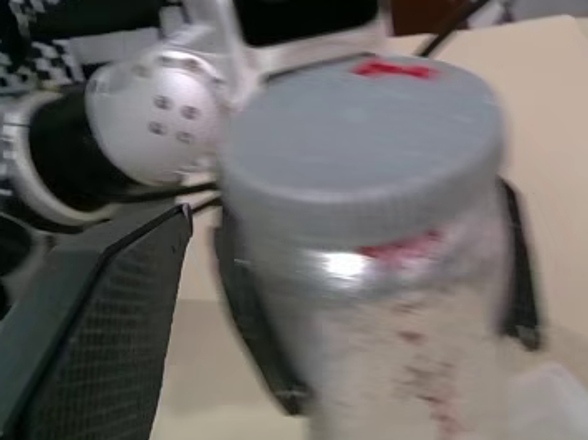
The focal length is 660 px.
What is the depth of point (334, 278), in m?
0.104
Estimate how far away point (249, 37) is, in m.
0.177
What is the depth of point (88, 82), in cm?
27.0
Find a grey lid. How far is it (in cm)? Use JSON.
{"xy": [347, 158], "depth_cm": 10.7}
